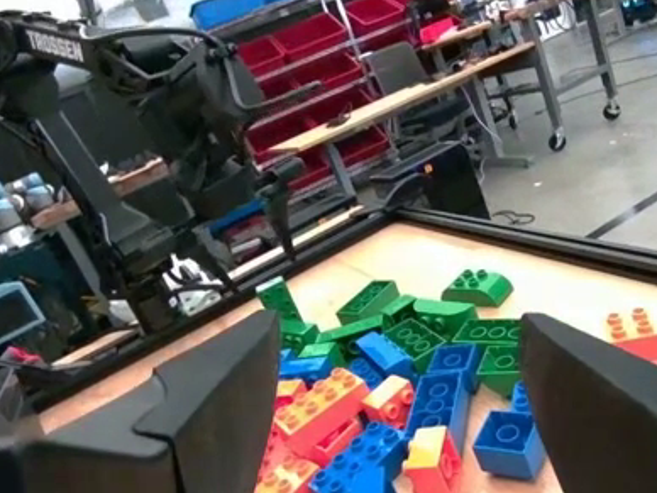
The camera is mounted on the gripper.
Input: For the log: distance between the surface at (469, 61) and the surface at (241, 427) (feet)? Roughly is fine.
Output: 13
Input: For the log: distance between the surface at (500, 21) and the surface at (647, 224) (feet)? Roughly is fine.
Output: 6
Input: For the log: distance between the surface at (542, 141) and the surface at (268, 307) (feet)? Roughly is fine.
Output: 13
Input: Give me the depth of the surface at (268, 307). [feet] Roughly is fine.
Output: 2
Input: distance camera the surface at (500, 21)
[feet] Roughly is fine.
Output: 12
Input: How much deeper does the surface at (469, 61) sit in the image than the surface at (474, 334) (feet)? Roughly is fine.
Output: 11
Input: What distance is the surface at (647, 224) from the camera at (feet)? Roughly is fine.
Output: 8
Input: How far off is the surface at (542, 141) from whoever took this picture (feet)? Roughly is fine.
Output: 13
